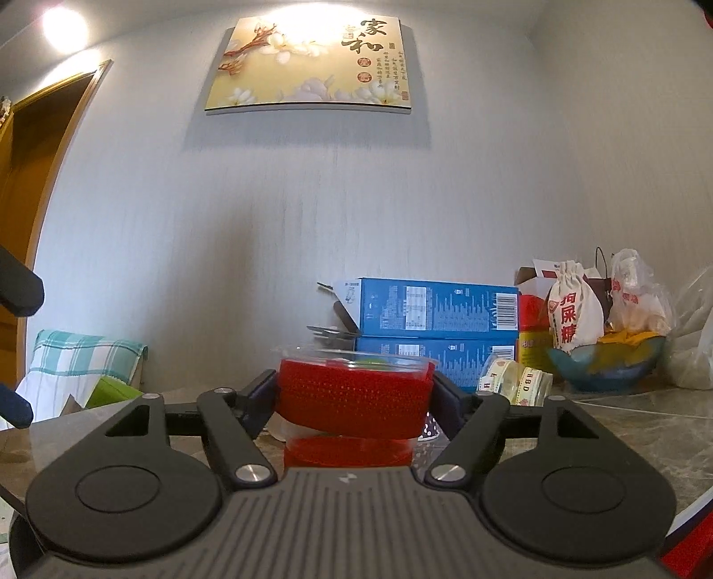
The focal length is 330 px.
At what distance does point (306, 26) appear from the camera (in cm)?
95.2

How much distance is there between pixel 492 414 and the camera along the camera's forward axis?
83 millimetres

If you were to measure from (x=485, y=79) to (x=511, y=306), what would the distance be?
38.15 inches

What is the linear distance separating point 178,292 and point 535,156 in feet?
3.960

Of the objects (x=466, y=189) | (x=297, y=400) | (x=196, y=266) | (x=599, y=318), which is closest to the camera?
(x=297, y=400)

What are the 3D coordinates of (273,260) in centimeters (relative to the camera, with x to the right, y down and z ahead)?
(-21.2, -10.3, 84.6)

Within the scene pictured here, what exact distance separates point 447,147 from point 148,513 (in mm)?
1078

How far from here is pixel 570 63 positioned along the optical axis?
34.22 inches

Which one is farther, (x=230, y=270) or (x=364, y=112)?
(x=364, y=112)

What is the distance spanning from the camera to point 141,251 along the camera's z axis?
32.55 inches

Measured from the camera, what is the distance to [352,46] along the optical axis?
94.4cm

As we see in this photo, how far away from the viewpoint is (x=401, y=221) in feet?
2.900

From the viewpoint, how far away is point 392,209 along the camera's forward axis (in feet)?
2.913

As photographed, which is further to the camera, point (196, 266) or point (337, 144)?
point (337, 144)

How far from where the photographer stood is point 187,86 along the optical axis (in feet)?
3.015

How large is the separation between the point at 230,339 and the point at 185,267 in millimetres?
242

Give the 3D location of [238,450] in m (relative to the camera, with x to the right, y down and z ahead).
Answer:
(-0.026, 0.033, 0.065)

